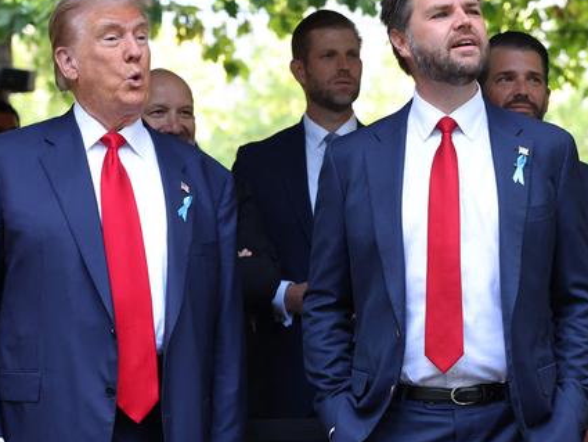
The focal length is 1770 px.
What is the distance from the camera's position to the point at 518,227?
14.4 ft

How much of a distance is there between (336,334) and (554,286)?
586mm

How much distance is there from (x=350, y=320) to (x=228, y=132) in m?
34.7

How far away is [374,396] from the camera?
4.42 metres

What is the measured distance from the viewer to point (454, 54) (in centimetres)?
450

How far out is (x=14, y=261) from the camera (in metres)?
4.46

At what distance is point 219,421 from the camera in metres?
4.63

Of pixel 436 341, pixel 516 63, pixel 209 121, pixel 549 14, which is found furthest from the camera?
pixel 209 121

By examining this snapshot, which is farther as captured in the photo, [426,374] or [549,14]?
[549,14]

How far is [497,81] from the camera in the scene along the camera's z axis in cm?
556

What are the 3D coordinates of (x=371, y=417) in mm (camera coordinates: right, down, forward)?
(196, 496, 4458)

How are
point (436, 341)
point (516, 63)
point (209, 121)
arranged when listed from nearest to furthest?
point (436, 341), point (516, 63), point (209, 121)

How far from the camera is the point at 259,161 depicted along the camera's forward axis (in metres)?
6.00

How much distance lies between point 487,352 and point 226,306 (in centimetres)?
73

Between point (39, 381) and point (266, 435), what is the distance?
94cm

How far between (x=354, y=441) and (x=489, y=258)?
22.6 inches

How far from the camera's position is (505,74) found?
5542mm

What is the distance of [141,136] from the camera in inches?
185

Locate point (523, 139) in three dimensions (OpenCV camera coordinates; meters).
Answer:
(0.59, -0.21, 4.54)

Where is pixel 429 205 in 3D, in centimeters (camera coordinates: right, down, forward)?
(34, -4, 441)

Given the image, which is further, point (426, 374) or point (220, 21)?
point (220, 21)

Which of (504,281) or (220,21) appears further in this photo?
(220,21)

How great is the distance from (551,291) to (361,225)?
0.56 meters
